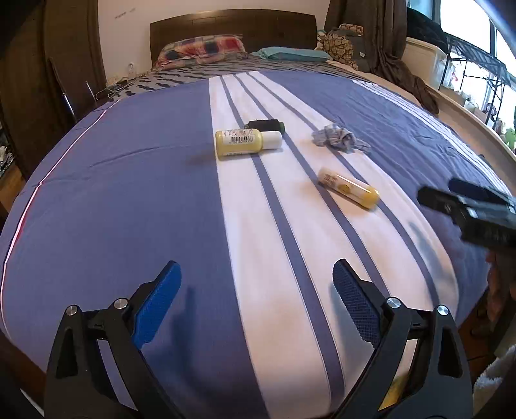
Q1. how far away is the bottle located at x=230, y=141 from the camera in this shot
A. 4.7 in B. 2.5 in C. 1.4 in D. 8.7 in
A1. D

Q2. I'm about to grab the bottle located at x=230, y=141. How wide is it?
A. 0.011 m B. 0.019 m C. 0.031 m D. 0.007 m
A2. C

